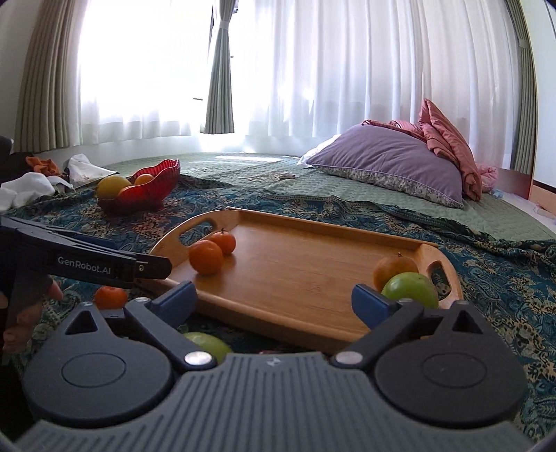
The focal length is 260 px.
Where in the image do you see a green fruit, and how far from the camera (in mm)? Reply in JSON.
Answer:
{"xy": [208, 342], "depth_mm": 143}

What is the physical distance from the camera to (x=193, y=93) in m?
1.607

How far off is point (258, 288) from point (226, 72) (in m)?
1.779

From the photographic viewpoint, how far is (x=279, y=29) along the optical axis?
148.4 centimetres

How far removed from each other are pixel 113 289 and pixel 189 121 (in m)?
1.661

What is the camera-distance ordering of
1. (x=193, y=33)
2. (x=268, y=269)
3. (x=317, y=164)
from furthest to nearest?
(x=193, y=33)
(x=317, y=164)
(x=268, y=269)

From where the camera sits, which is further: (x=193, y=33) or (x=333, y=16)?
(x=193, y=33)

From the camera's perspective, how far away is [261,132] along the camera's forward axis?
1.801 meters

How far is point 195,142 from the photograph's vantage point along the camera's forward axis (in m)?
1.777

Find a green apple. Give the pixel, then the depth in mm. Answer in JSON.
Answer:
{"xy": [409, 290], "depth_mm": 192}

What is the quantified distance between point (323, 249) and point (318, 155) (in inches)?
31.75

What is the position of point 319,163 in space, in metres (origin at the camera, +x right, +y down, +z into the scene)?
(0.194, -0.248, 1.090)

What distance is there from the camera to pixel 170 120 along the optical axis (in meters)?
1.472

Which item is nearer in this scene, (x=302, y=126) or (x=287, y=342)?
(x=287, y=342)

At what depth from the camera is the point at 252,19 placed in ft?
4.947

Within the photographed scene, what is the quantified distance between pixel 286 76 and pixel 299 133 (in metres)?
0.425

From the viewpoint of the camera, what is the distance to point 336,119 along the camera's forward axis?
62.80 inches

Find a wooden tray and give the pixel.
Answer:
[278,313]

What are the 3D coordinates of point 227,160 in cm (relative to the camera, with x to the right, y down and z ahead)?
(-26.6, -34.5, 142.4)

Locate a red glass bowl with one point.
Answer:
(146, 193)

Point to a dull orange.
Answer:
(394, 269)

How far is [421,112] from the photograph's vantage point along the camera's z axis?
1.023 m
